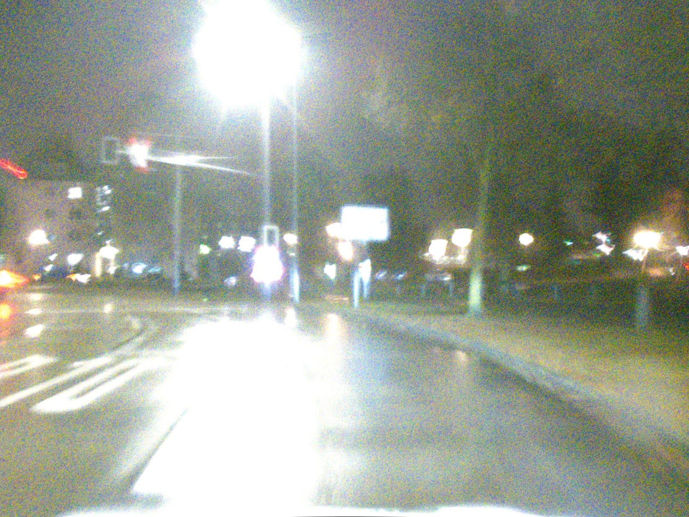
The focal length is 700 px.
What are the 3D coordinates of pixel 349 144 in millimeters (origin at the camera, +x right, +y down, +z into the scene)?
(156, -3776, 24207)

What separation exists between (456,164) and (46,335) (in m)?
12.4

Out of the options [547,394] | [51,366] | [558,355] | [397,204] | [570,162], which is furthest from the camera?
[397,204]

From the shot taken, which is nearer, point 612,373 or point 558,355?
point 612,373

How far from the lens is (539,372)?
972cm

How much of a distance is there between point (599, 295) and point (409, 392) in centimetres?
2365

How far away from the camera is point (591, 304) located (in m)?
26.2

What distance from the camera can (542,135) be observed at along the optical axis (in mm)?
20023

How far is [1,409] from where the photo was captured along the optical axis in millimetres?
7277

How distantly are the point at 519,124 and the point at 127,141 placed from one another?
15746 mm

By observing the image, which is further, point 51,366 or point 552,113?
point 552,113

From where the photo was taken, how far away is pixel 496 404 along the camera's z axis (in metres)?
7.90

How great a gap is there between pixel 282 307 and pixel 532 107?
1324 cm

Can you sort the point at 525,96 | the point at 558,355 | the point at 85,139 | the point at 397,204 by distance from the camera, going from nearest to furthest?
the point at 558,355, the point at 525,96, the point at 397,204, the point at 85,139

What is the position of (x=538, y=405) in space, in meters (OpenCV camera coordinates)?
(2.19, 1.57, 7.82)

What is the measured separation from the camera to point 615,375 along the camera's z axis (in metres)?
9.29

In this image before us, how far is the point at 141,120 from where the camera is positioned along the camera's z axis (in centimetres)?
2787

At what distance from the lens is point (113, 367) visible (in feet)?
34.7

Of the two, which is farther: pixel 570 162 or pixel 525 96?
pixel 570 162

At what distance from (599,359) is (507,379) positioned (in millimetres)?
2579

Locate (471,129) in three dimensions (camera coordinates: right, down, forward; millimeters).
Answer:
(3715, -3578, 20260)

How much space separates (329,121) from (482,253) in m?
7.68

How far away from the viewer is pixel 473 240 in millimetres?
19548
